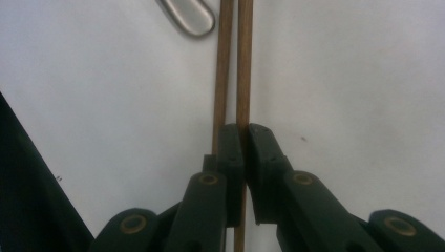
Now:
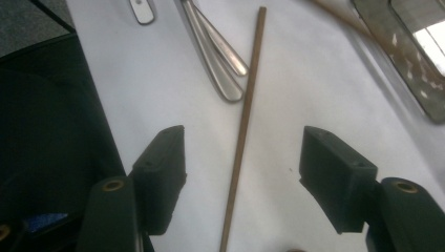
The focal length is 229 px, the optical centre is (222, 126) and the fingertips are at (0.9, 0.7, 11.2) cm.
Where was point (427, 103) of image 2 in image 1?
out of view
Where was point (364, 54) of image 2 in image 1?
out of view
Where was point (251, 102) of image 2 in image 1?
[231, 31]
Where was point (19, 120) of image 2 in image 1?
out of view
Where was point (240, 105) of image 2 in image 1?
[214, 39]
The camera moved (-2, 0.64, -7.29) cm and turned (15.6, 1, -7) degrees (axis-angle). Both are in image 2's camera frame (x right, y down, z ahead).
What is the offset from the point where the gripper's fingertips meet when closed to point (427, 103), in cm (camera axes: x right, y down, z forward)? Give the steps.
Match in image 1: out of view, so can't triangulate
Estimated depth: about 20.2 cm
Right of the camera: about 18.3 cm
Down from the camera: about -2.0 cm
Offset = (right, down, depth) - fingertips = (18.3, -2.0, 20.2) - (0.9, 0.7, 11.2) = (17.4, -2.7, 9.0) cm
Between the fingers? no
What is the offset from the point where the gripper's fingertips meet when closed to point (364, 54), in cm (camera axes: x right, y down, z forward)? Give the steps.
Match in image 1: out of view, so can't triangulate
Estimated depth: about 21.8 cm
Right of the camera: about 13.7 cm
Down from the camera: about -7.0 cm
Offset = (right, down, depth) - fingertips = (13.7, -7.0, 21.8) - (0.9, 0.7, 11.2) = (12.8, -7.7, 10.6) cm
Between the fingers? no
